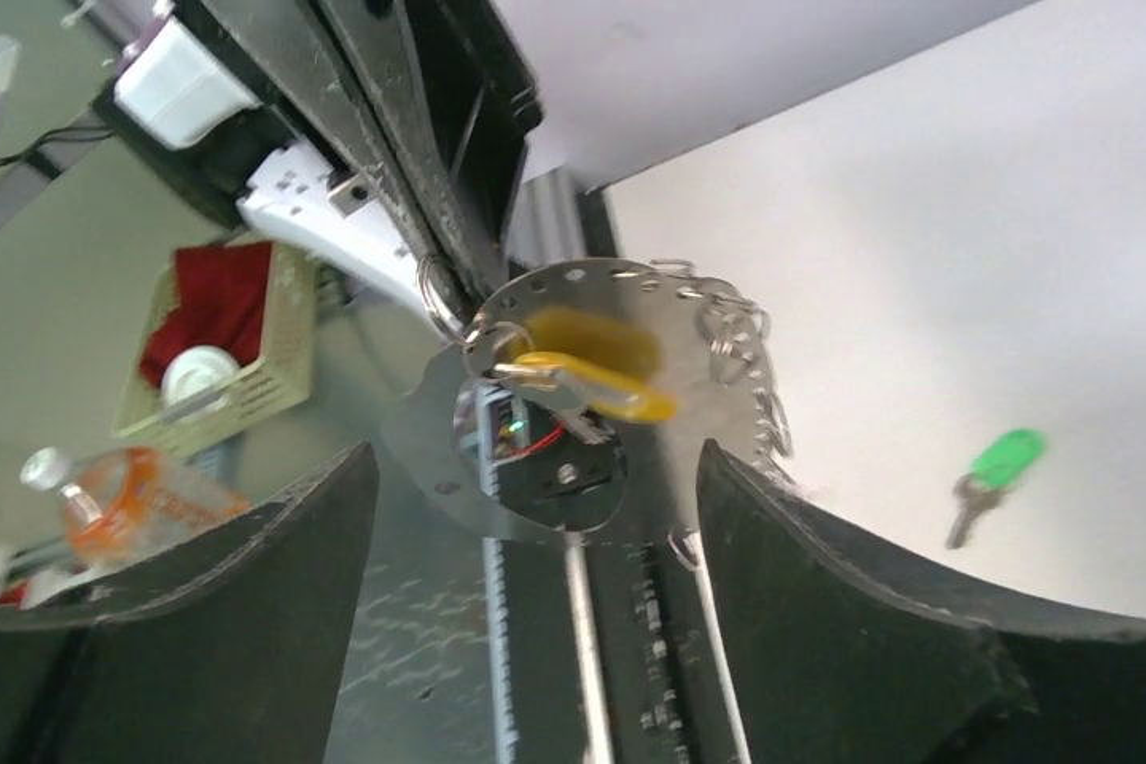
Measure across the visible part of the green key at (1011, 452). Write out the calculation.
Actual size ≈ 5.2 cm
Edges: (979, 485), (1034, 430)
Apparent size = √((1034 − 979)² + (485 − 430)²) = 78 px
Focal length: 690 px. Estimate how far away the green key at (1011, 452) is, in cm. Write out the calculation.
Depth = focal length × actual size ÷ apparent size = 690 × 5.2 ÷ 78 = 46.0 cm
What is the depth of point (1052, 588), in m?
0.39
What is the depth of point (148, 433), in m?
0.74
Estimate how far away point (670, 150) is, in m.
0.79
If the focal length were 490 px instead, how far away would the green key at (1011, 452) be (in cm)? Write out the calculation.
Depth = focal length × actual size ÷ apparent size = 490 × 5.2 ÷ 78 = 32.7 cm
